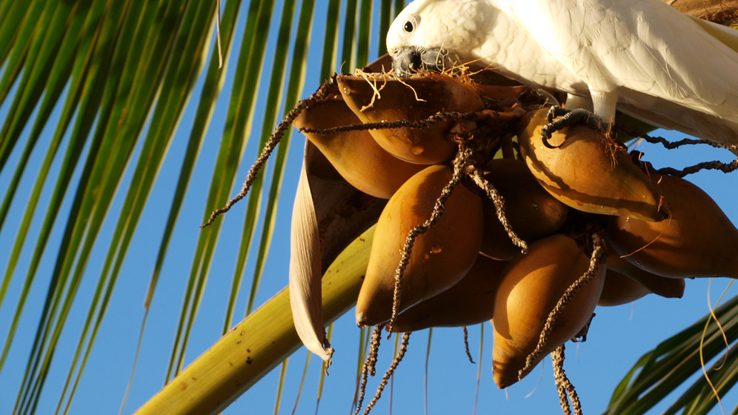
The camera is separated from the cluster of coconuts by 115 centimeters.
The span of the brown coconut at [426, 249] along its longest direction is 15 centimeters.
The estimated distance from the brown coconut at [426, 249] to the white cockatoo at [638, 65] is 33 centimeters.
The distance of the young coconut at [686, 238] from the cluster of coconuts at [510, 213] is about 16 centimeters.
